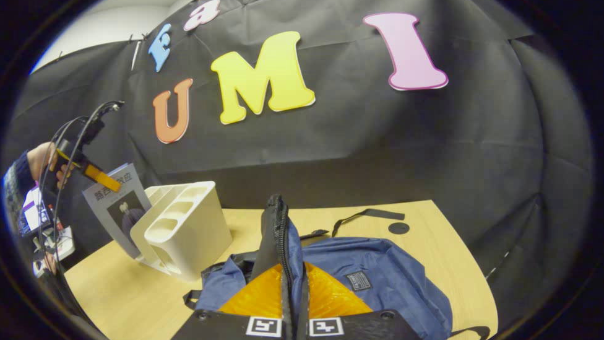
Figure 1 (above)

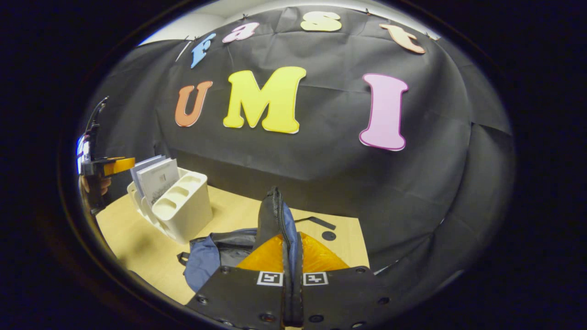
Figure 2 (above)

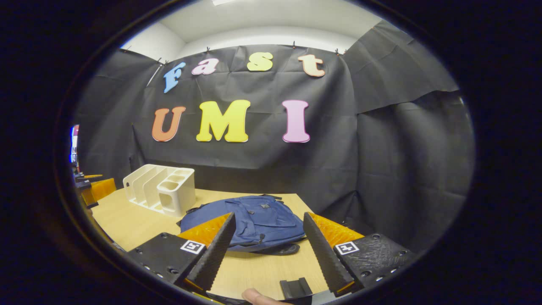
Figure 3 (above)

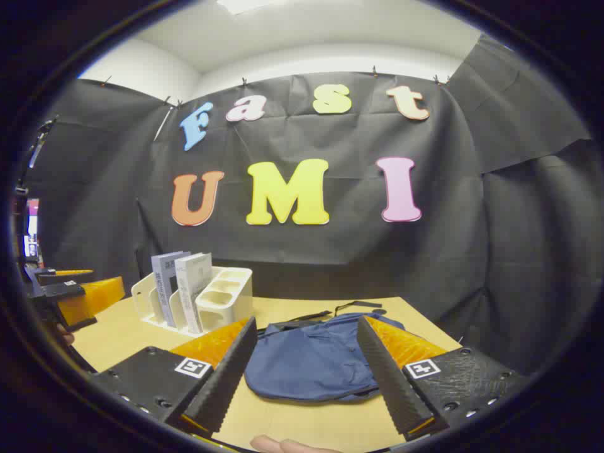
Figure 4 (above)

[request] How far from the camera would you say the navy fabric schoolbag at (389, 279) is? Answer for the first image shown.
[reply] About 9.5 inches.
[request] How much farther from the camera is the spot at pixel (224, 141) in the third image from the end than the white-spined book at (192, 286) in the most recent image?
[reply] 5.8 inches.
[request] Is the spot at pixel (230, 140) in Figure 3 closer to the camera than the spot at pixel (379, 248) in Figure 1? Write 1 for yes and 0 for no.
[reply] 0
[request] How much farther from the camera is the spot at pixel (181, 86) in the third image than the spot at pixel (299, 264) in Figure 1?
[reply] 26.1 inches.
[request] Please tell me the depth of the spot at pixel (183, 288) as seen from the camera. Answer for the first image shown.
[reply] About 12.1 inches.
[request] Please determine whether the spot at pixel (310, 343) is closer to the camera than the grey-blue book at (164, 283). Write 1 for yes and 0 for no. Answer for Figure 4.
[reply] 1
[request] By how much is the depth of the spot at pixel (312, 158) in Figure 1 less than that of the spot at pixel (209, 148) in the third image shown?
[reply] 9.0 inches.
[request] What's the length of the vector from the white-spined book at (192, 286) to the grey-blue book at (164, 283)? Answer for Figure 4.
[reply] About 3.8 inches.
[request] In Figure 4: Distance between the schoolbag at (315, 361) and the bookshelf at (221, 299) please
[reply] About 12.4 inches.
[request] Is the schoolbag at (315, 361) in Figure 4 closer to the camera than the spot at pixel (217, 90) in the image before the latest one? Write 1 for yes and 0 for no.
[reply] 1
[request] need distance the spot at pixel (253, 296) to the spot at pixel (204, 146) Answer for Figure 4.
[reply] About 35.9 inches.
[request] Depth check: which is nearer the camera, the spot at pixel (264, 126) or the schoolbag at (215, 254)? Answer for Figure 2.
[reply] The schoolbag at (215, 254).
